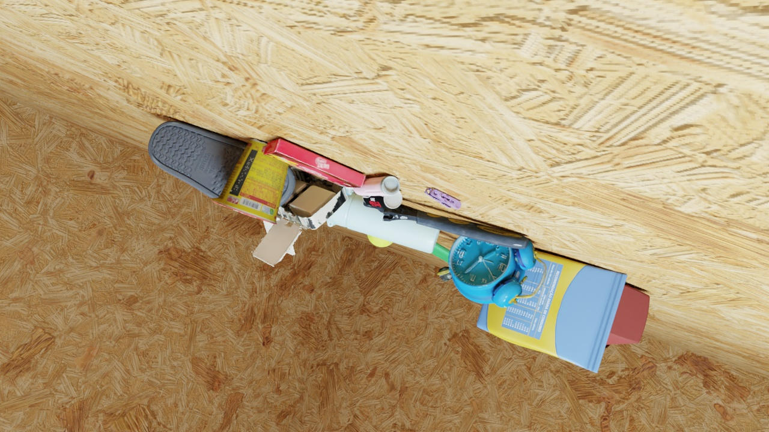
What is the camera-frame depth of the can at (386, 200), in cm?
83.8
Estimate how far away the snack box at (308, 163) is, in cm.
79.2
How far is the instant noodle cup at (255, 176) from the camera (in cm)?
85.3
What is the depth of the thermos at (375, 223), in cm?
98.1
